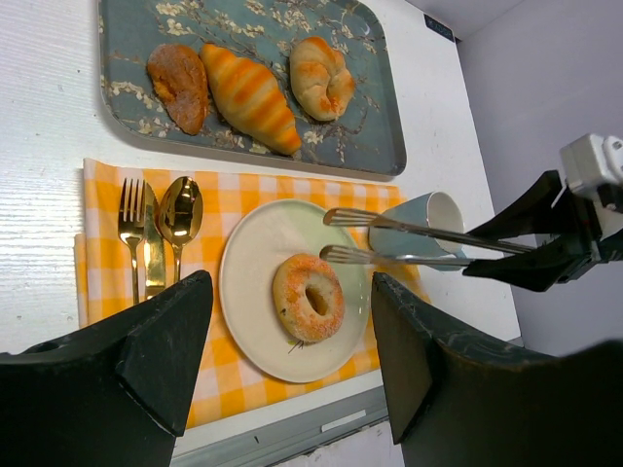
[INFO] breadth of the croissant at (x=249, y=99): 2.8 inches
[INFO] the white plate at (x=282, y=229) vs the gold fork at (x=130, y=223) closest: The gold fork
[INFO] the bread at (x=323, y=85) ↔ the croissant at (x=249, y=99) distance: 5.2 inches
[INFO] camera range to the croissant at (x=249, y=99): 16.4 inches
